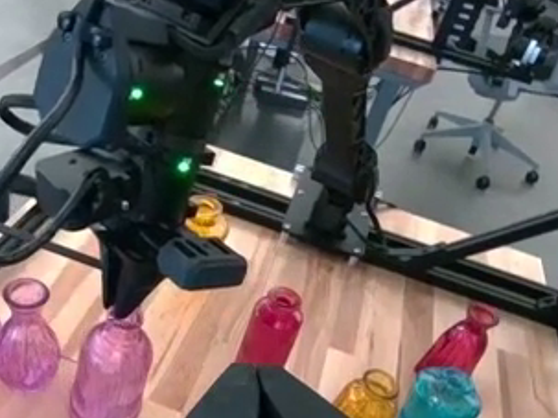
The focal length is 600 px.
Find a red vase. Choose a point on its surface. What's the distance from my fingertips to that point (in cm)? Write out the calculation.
Where the fingertips would meet: pixel (261, 390), depth ≈ 11.0 cm
Red vase: pixel (273, 325), depth ≈ 58.4 cm
Forward = object depth − fingertip depth = 58.4 − 11.0 = 47.4 cm
Right of the fingertips ≈ 5.6 cm
Down from the fingertips ≈ 1.9 cm
Total distance = √(forward² + right² + down²) = √(47.4² + 5.6² + 1.9²) = 47.8 cm
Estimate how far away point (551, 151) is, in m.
3.690
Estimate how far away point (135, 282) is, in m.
0.445
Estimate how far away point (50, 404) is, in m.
0.545
